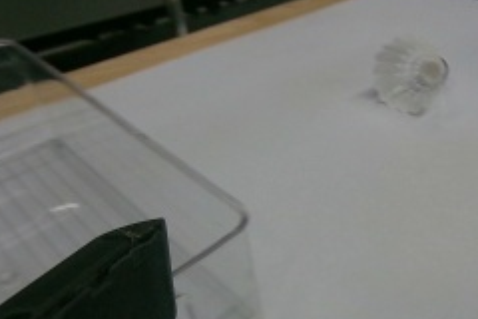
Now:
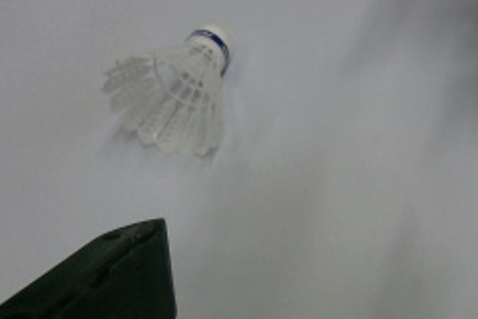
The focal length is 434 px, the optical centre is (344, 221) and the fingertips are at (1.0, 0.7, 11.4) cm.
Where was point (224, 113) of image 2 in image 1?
[434, 102]
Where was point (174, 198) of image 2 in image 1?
[380, 136]
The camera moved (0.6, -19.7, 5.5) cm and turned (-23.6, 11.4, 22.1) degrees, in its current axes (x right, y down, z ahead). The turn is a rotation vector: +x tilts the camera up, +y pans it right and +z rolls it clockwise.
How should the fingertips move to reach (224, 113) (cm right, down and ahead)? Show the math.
Match in image 1: (434, 102)
Lens distortion: small
With the camera's turn undone = (434, 102) rotated by (23.6, -11.4, -22.1) degrees = (255, -138)
Disparity in y = -138 − 113 = -251 px
Pixels from centre = -138 − 221 = -359 px
Depth = (focal length × move down − pixels from centre × move ahead) ÷ disparity = (434 × (-19.7) − (-359) × 5.5) ÷ (-251) = (-8549.8 − (-1974.5)) ÷ (-251) = -6575.3 ÷ (-251) = 26.2 cm
Right of the camera = (x − centre x) × depth ÷ focal length = (224 − 344) × 26.2 ÷ 434 = -7.2 cm
Down from the camera = (y − centre y) × depth ÷ focal length = (113 − 221) × 26.2 ÷ 434 = -6.5 cm
Offset = (right, down, depth) − fingertips = (-7.2, -6.5, 26.2) − (1.0, 0.7, 11.4) = (-8.2, -7.2, 14.8) cm
If I closed now, would that point be between the fingertips? no
